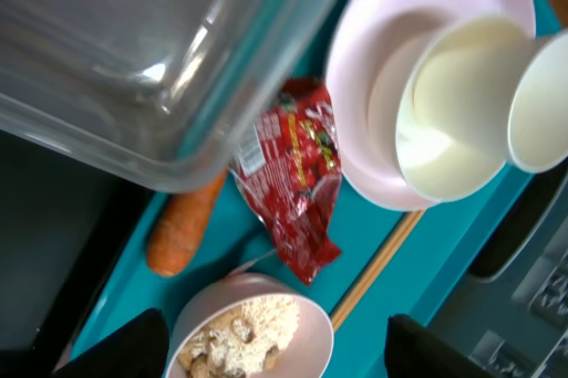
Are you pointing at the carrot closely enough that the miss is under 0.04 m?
No
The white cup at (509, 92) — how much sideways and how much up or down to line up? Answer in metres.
0.118 m to the right, 0.042 m up
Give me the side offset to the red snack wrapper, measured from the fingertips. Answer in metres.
0.007 m to the right
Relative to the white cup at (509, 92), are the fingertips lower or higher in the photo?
Lower
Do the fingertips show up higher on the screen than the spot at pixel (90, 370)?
Yes
